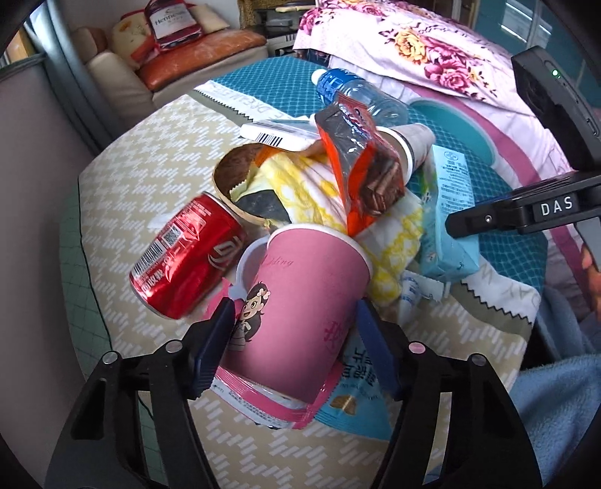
[request] I need the actual distance from the spot at (190, 192) to the spot at (340, 254), not the on-screen one. [inches]
[reply] 7.8 in
[request] how far apart the spot at (440, 271) and the spot at (387, 146)
[inches]
[reply] 3.8 in
[request] Measure the spot at (366, 388) to the spot at (234, 120), straight line. [inches]
[reply] 13.6 in
[request] From where the camera sits, does the spot at (440, 271) lie nearer than the spot at (234, 120)? (Y/N)
[reply] Y
[request] From the camera, how far is the spot at (276, 248) in inches?
[reply] 4.8 in
[request] How do the spot at (340, 254) and the spot at (190, 192) compare, which is closer to the camera?
[reply] the spot at (340, 254)
[request] How far does the camera sit from the spot at (366, 388) in inches?
[reply] 5.0 in
